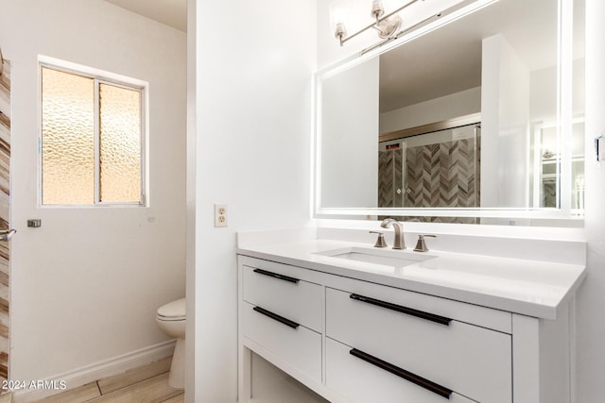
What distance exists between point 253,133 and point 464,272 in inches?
45.7

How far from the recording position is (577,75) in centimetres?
103

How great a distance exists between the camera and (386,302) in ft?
2.95

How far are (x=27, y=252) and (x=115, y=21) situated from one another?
65.3 inches

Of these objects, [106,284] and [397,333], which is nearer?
[397,333]

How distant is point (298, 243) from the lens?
174 centimetres

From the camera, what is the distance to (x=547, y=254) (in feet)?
3.43

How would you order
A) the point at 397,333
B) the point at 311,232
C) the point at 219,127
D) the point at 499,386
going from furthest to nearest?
1. the point at 311,232
2. the point at 219,127
3. the point at 397,333
4. the point at 499,386

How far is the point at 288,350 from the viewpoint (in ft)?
4.05

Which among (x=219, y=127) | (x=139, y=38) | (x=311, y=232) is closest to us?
(x=219, y=127)

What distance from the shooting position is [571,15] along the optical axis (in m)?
1.04

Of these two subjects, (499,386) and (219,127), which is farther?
(219,127)

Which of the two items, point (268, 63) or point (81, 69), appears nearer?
point (268, 63)

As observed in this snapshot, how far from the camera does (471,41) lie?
1304 millimetres

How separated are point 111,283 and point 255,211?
1.31m

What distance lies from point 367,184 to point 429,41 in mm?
760

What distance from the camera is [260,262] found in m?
1.39

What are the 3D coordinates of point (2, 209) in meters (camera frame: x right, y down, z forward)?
(-1.69, 0.04, 1.71)

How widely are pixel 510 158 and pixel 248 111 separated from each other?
1203 mm

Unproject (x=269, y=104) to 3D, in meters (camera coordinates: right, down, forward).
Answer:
(-0.18, -0.54, 1.67)

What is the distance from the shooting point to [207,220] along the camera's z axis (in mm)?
1427

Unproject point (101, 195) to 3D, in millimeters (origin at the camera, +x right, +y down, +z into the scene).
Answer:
(-1470, -42, 2221)

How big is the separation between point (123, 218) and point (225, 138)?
1.22 metres
